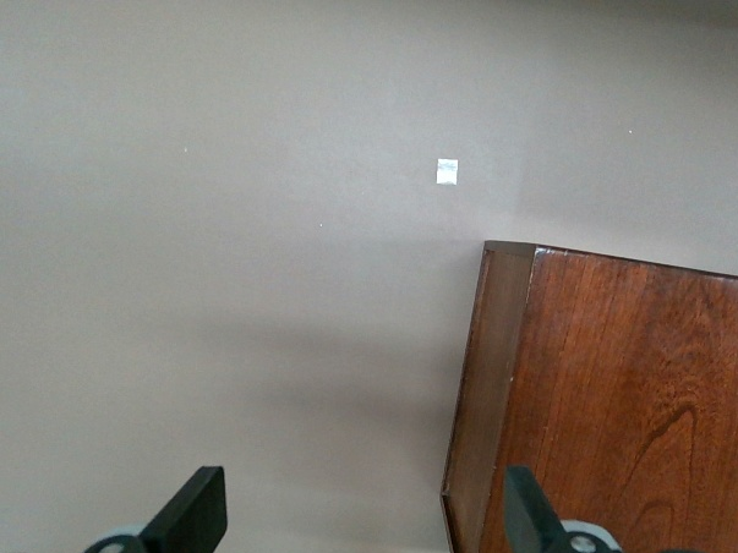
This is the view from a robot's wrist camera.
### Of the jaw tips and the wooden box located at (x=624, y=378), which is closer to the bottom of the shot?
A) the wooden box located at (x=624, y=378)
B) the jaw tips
B

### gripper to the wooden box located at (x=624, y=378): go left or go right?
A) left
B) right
B

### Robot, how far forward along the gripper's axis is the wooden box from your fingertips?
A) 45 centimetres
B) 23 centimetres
B

